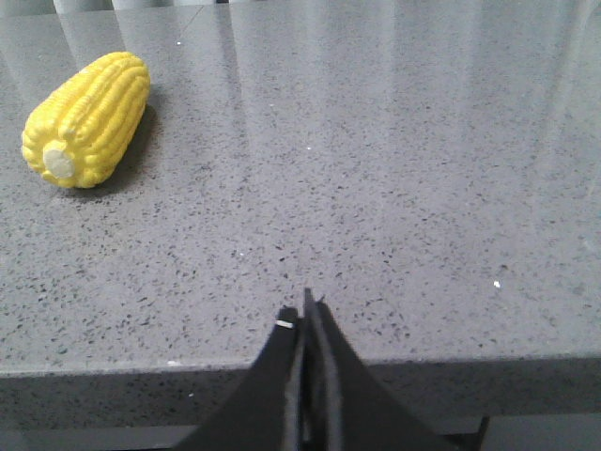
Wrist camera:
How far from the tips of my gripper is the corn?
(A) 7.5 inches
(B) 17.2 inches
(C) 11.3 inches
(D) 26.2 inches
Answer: A
